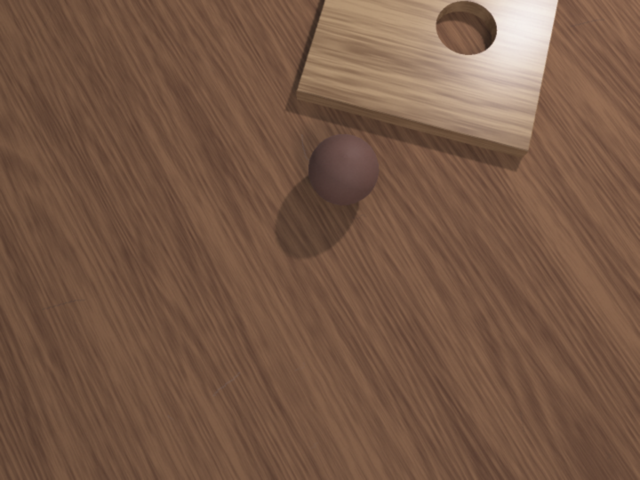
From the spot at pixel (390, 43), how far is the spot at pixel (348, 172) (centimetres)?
10.3

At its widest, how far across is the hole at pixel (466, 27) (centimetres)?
3.8

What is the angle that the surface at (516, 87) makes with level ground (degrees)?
0

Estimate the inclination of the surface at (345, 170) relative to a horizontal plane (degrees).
22

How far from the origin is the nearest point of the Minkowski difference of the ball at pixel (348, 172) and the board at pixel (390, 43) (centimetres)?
2.6

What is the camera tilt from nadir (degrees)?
14

